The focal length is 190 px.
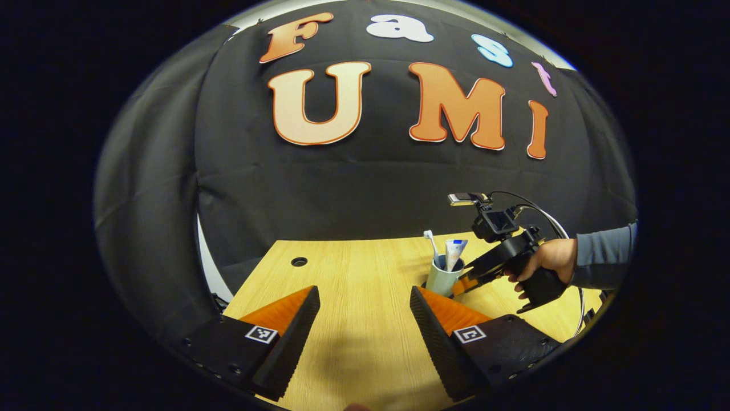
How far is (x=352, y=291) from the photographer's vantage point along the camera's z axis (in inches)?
17.13

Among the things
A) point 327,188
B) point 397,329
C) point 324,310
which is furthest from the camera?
point 327,188

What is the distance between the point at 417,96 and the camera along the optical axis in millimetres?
441

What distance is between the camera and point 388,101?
45.5cm

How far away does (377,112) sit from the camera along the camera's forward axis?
1.550ft

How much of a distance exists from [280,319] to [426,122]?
597 millimetres

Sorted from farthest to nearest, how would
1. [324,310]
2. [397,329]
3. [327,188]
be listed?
[327,188], [324,310], [397,329]

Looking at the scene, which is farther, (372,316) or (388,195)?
(388,195)

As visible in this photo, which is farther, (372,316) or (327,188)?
(327,188)

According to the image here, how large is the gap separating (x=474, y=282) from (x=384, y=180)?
42.7 centimetres

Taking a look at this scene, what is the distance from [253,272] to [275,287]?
116 mm

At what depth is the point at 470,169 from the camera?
0.557 meters

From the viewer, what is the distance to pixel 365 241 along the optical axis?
688mm

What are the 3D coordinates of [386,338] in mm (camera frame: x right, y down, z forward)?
(46, 305, 286)

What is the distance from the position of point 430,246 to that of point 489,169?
408mm

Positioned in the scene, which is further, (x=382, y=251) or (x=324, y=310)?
(x=382, y=251)

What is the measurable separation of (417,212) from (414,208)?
0.019 metres

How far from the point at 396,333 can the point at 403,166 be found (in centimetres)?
52.4

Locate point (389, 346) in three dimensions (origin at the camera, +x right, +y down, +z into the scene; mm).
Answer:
(50, 312, 265)

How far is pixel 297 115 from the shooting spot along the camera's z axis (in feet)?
1.543

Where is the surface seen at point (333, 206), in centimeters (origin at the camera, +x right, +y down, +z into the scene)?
(-10.5, -1.0, 61.3)

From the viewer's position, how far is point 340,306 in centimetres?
38.1

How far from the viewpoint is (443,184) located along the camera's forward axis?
585 millimetres
